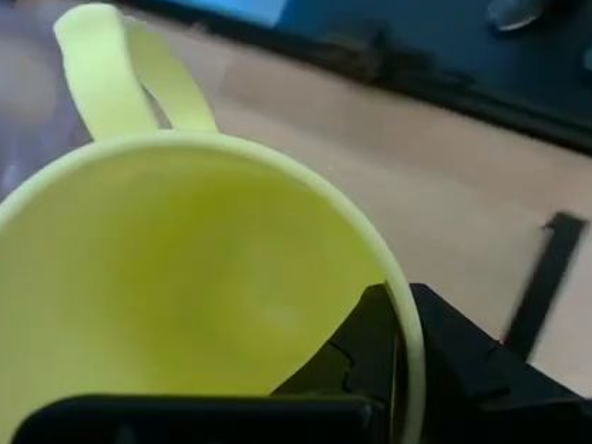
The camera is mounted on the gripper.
What is the distance between the camera and the mug at pixel (181, 306)? I need it in cm. A rough figure will do. It may not be in the frame, in which case answer absent.
14 cm or so.
How far is the spot at (535, 329) located from the spot at (414, 43)? I need it in cm. A rough figure will do.
Somewhere around 24 cm.
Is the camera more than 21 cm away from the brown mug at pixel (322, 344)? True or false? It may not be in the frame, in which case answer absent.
absent
